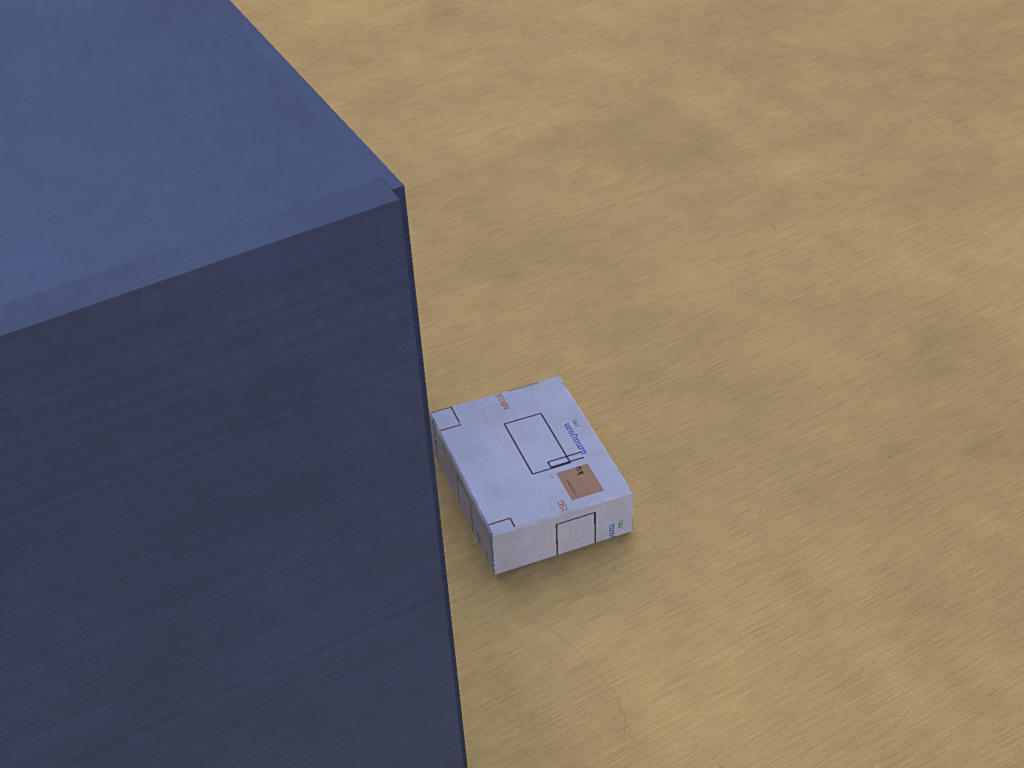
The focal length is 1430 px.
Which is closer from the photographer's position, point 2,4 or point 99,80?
point 99,80

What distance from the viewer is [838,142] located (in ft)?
2.415

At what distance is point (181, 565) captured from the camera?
1.110 ft

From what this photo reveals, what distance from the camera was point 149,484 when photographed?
12.56 inches

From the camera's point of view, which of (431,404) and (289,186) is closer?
(289,186)

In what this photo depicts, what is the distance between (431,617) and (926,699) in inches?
7.24

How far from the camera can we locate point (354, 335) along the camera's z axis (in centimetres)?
32.4

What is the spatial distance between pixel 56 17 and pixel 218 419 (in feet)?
0.442

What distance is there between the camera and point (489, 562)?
528 millimetres

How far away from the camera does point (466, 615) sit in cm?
51.3

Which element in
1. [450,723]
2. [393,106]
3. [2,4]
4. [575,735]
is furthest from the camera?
[393,106]

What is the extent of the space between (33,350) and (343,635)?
0.133 metres

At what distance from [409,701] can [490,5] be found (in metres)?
0.555

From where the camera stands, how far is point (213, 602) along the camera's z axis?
1.151 ft

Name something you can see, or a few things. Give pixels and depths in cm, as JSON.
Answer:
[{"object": "box", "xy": [530, 474], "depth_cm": 53.4}]

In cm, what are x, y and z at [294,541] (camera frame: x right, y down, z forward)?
(-5.4, 3.9, 35.3)

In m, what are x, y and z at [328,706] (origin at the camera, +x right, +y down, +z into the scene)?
(-0.051, 0.090, 0.397)

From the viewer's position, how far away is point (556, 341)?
24.63 inches
